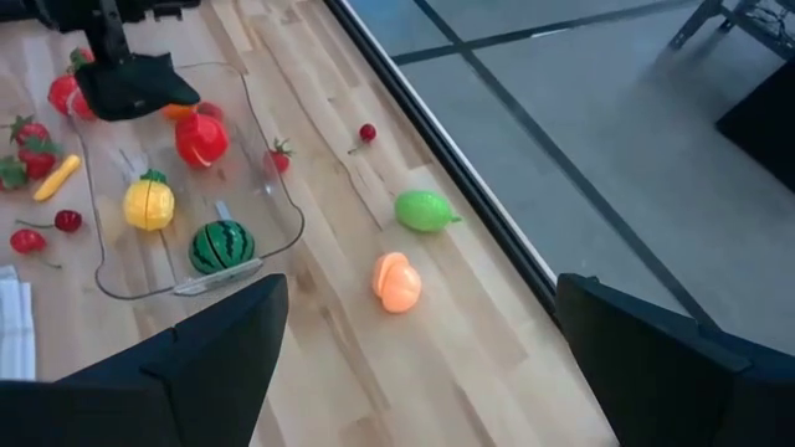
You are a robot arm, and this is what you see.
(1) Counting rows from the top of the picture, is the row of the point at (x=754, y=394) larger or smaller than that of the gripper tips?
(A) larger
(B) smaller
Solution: (A) larger
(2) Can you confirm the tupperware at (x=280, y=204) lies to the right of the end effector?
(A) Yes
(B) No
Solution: (B) No
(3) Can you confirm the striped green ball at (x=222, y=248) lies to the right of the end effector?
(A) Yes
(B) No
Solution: (B) No
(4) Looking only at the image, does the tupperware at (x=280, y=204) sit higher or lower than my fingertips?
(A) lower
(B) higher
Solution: (B) higher
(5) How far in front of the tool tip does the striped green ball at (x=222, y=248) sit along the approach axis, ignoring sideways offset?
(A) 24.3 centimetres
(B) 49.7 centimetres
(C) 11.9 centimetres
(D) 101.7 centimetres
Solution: (A) 24.3 centimetres
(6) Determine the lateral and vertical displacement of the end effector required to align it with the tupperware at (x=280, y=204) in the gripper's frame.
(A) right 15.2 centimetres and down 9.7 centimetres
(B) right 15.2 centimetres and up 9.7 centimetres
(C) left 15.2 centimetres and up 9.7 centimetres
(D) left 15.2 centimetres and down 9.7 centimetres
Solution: (D) left 15.2 centimetres and down 9.7 centimetres
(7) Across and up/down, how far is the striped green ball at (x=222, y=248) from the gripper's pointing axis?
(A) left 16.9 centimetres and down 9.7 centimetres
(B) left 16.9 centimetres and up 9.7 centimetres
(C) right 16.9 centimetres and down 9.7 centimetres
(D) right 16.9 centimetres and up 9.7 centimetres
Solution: (A) left 16.9 centimetres and down 9.7 centimetres
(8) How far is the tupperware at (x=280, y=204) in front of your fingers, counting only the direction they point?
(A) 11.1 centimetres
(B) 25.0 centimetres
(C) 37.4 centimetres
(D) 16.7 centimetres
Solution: (C) 37.4 centimetres
